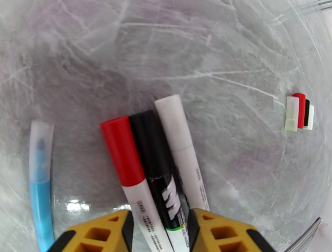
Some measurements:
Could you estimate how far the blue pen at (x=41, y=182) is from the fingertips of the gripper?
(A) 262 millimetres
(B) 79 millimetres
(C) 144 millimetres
(B)
